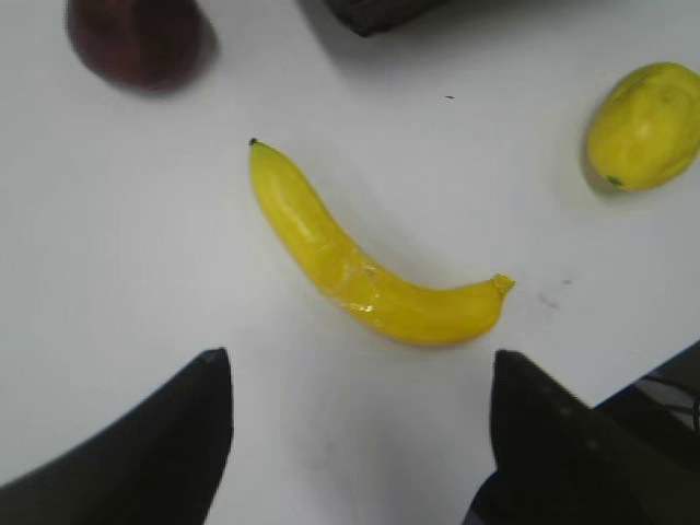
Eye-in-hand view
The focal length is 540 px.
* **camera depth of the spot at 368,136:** 35.3 cm
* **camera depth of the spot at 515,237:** 35.1 cm
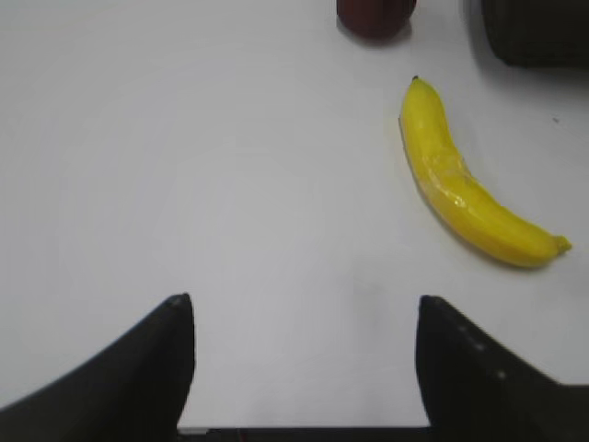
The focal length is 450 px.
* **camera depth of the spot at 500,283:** 33.5 cm
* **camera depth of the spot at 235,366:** 30.0 cm
